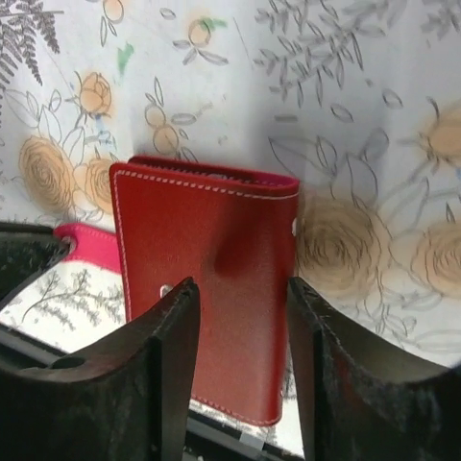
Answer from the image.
Q1. Need the left-right offset of the cover at column 213, row 245 wrt the fingertips.
A1. Roughly 0.011 m left for the cover at column 213, row 245.

Q2. What distance separates the cover at column 213, row 245 from the camera?
A2. I'd estimate 0.151 m.

